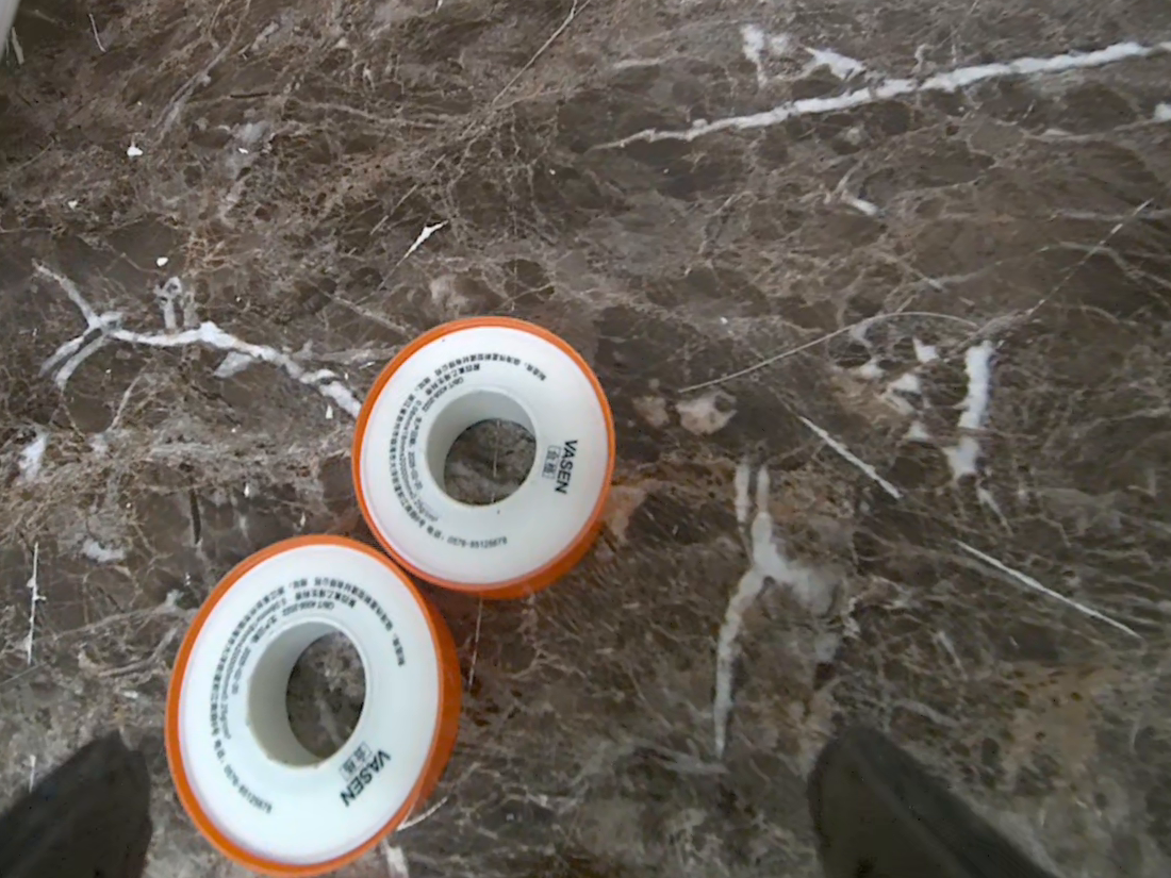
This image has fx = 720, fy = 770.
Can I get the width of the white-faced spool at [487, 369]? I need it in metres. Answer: 0.071 metres
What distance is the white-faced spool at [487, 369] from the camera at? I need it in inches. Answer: 8.0 inches
